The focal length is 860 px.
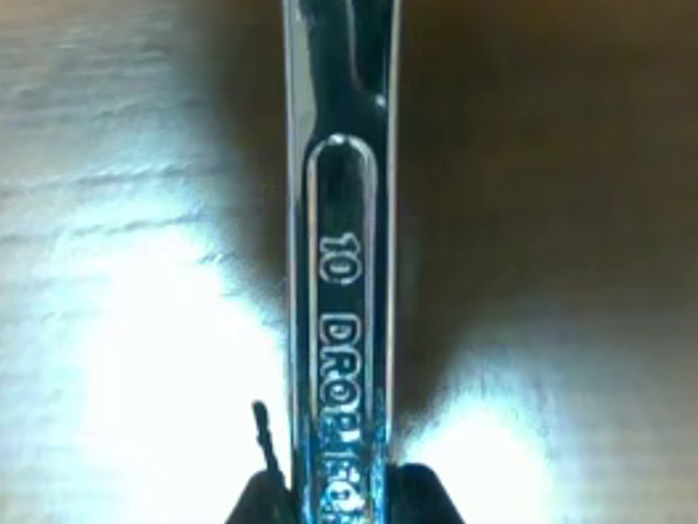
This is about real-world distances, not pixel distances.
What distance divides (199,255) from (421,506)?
3.6cm

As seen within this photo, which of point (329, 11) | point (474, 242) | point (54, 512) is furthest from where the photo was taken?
point (54, 512)

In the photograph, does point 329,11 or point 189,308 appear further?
point 189,308

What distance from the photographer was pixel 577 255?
92 millimetres

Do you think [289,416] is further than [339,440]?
Yes

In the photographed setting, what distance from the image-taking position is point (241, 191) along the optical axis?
0.092 metres

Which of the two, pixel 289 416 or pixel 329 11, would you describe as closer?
pixel 329 11

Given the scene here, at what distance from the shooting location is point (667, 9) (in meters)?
0.080

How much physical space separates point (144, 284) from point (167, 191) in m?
0.012

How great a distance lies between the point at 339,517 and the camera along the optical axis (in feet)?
0.270

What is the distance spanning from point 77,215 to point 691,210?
0.065m

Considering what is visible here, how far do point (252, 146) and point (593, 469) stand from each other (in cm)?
5.6

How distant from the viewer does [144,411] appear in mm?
106

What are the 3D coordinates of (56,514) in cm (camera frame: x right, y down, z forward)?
(-3.9, 3.4, 11.5)

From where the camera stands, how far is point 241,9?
8.3 cm

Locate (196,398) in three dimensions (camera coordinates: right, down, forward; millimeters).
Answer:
(-18, 16, 104)

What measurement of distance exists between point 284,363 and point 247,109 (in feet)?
0.101

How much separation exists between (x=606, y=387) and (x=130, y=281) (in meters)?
0.055

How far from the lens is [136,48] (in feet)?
0.281

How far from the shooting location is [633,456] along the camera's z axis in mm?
102

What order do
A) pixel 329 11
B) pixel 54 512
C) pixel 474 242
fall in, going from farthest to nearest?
1. pixel 54 512
2. pixel 474 242
3. pixel 329 11

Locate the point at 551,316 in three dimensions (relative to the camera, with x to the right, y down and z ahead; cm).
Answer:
(2.2, 0.6, 9.5)

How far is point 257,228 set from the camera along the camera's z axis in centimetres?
9.4
